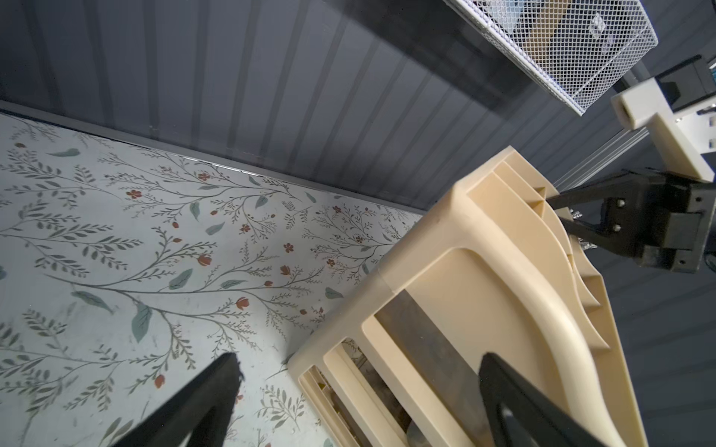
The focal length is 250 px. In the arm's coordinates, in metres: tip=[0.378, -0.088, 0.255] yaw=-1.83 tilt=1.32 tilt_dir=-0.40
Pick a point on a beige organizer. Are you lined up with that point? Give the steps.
Beige organizer: at (488, 269)
Spot straight below the gripper: below the image
Gap right in the image ~ 0.070 m
Gap up in the image ~ 0.050 m
Image right, in the arm's axes = (cos(yaw), sin(yaw)) = (cos(-1.83), sin(-1.83)) = (-0.256, -0.967)
Image up, in the arm's axes = (-sin(yaw), cos(yaw)) = (0.967, -0.256)
Move = gap right * image right + gap up * image up = 0.070 * (-0.256, -0.967) + 0.050 * (0.967, -0.256) = (0.030, -0.080) m
New position = tip + move = (0.378, -0.088) + (0.030, -0.080) = (0.408, -0.168) m
Distance to move = sqrt(0.030**2 + (-0.080)**2) = 0.085 m
Lined up (within 0.02 m)? 0.085 >= 0.02, so no
